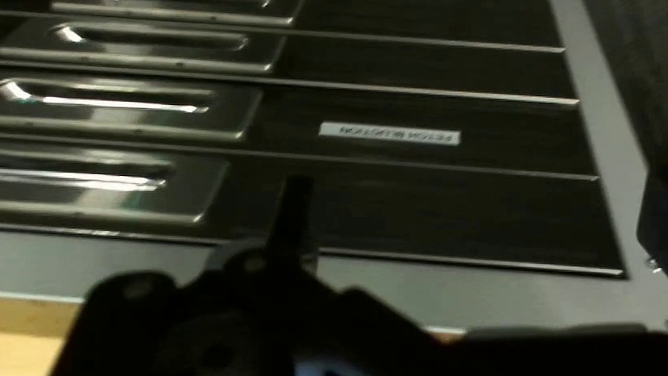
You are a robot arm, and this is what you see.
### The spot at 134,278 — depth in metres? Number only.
0.109

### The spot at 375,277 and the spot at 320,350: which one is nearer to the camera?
spot at 320,350

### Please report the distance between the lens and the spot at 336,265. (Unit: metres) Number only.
0.265

